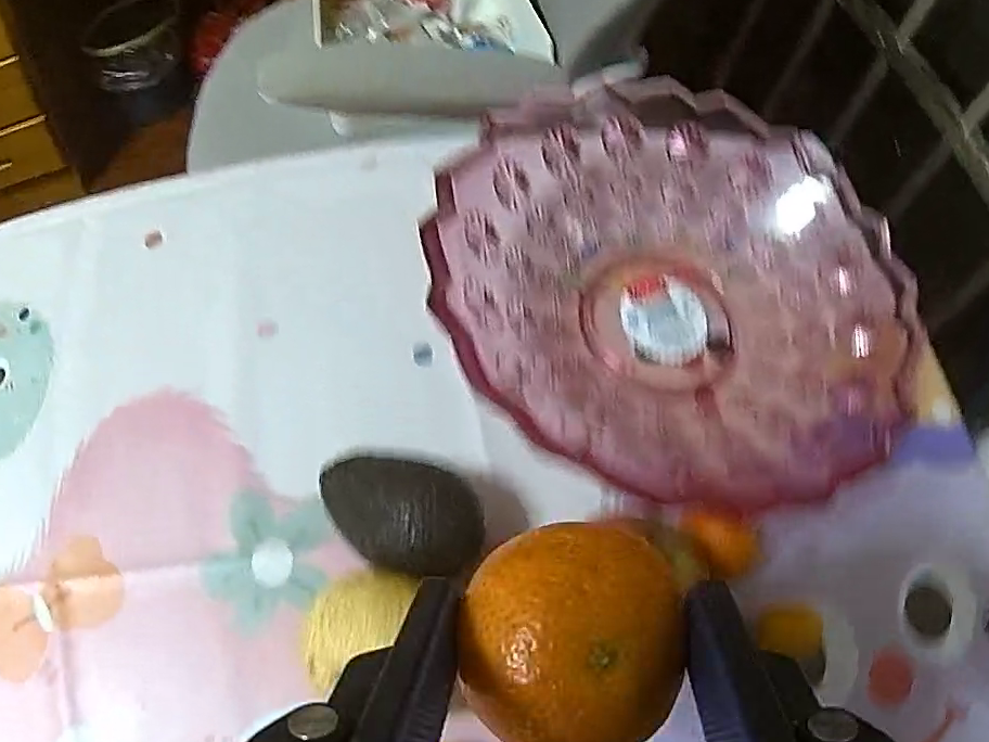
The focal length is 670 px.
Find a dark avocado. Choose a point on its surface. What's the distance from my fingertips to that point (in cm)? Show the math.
Where the fingertips would meet: pixel (562, 605), depth ≈ 13.1 cm
Dark avocado: pixel (413, 520), depth ≈ 27.0 cm
Ahead = object depth - fingertip depth = 27.0 - 13.1 = 13.9 cm
Right of the fingertips ≈ -6.2 cm
Down from the fingertips ≈ 0.2 cm
Straight-line distance = sqrt(ahead^2 + right^2 + down^2) = sqrt(13.9^2 + (-6.2)^2 + 0.2^2) = 15.2 cm
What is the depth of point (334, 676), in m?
0.231
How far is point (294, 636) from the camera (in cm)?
28.8
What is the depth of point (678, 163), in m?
0.397
